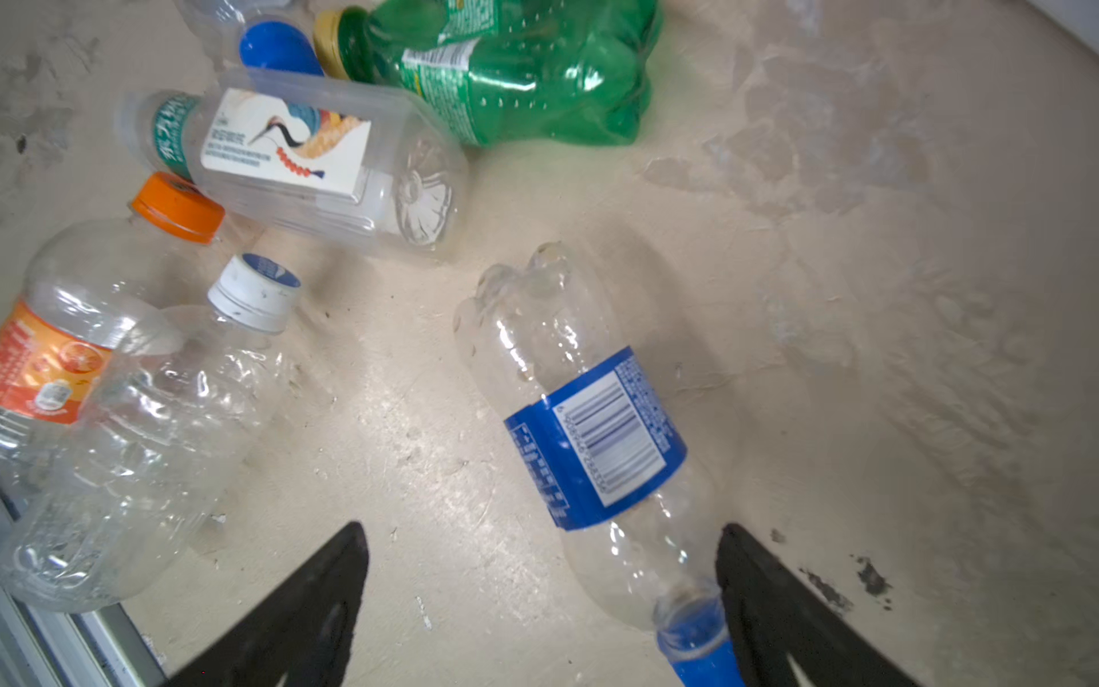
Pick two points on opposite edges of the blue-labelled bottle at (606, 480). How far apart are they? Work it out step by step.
True size ~ 5.2 cm
Opposite edges: (549, 511), (682, 441)
Size in pixels = sqrt((682 - 549)**2 + (511 - 441)**2) = 150 px
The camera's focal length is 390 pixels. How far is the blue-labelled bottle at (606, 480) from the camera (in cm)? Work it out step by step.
Distance = focal length * true size / size in pixels = 390 * 5.2 / 150 = 13.5 cm
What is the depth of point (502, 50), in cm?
15.0
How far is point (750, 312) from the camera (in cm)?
17.2
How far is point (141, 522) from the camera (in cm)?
16.5
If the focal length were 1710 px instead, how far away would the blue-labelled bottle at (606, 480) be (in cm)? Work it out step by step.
Distance = focal length * true size / size in pixels = 1710 * 5.2 / 150 = 59.3 cm
